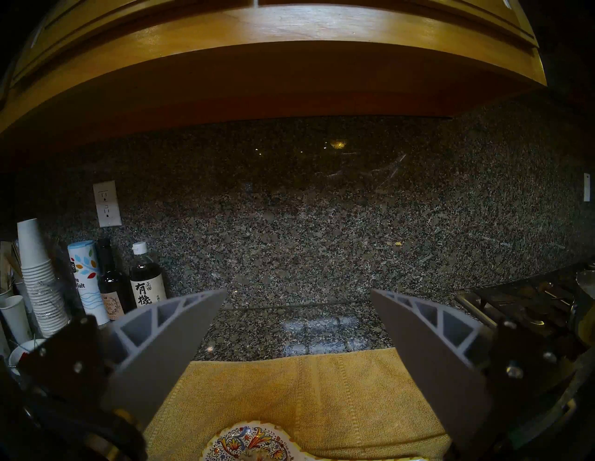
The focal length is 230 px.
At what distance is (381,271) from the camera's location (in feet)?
1.849

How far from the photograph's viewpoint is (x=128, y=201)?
19.69 inches

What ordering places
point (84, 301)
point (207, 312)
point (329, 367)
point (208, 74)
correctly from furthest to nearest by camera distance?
1. point (84, 301)
2. point (329, 367)
3. point (208, 74)
4. point (207, 312)

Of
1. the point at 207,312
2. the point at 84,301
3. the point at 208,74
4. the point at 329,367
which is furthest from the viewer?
the point at 84,301

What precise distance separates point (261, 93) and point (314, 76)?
0.105 m

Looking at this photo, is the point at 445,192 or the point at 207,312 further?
the point at 445,192

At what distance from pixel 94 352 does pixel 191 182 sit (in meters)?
0.510

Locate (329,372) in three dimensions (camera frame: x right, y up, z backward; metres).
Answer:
(0.055, -0.235, -0.357)

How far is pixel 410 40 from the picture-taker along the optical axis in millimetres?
210

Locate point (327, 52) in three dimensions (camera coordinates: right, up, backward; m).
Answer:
(0.035, 0.206, -0.235)

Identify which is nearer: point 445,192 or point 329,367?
point 329,367

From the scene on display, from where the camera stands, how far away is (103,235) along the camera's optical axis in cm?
51.3

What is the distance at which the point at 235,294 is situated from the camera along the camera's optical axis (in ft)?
1.836

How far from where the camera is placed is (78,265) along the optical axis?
44.9cm

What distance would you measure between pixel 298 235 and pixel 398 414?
38.5cm

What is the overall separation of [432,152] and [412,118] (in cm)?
9.3

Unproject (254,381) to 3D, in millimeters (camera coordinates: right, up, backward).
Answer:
(-69, -243, -344)

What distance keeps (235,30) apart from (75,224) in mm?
635

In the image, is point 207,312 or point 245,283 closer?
point 207,312

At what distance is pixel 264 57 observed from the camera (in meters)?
0.241

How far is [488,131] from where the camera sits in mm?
501

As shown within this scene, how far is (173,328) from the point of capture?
0.078 meters

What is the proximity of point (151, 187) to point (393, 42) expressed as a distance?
0.540m
